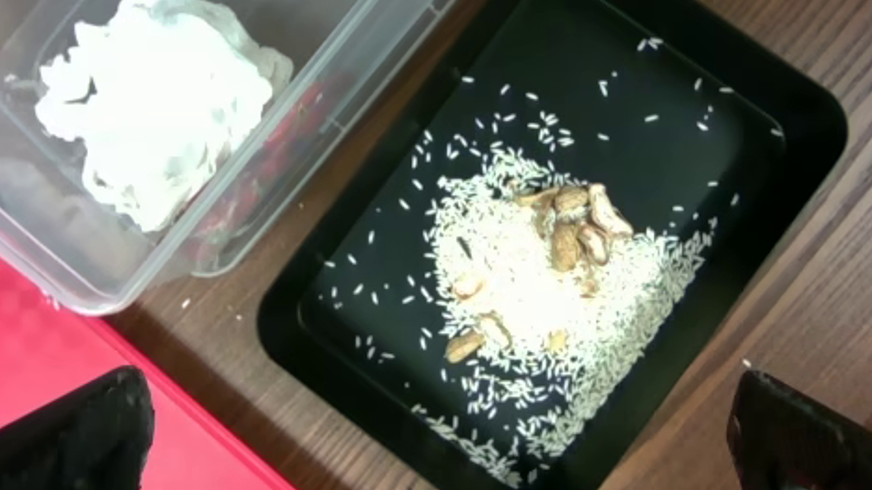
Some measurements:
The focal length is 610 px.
1. Is the black tray @ (580, 2) leftwards compared to the claw?
no
2. From the fingertips, how far forward (along the gripper axis) is the black tray @ (580, 2)?
~10.9 inches
